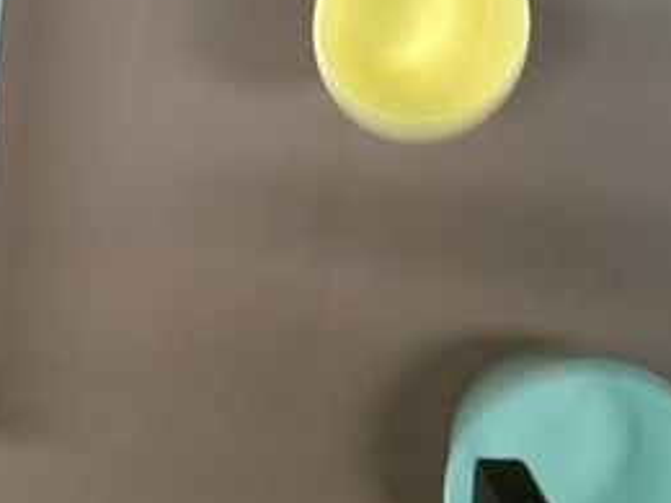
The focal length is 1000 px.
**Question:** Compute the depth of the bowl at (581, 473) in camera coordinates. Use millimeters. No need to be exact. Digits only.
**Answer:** 511

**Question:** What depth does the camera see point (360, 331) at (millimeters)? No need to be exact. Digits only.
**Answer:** 479

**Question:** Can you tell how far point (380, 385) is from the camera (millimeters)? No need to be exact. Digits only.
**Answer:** 489

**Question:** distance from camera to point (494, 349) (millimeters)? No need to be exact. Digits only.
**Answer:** 487

